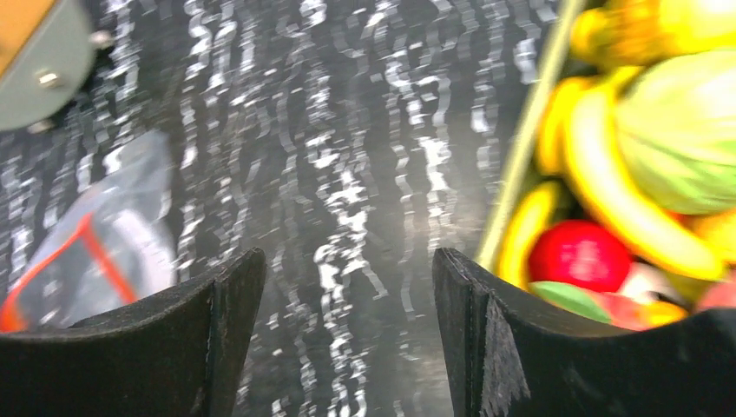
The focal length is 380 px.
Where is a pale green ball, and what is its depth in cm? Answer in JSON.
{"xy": [686, 139], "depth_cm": 21.2}
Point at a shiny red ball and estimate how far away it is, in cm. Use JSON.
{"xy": [580, 257], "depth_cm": 26.7}
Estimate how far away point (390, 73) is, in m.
0.444
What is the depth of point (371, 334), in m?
0.403
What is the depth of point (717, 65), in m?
0.210
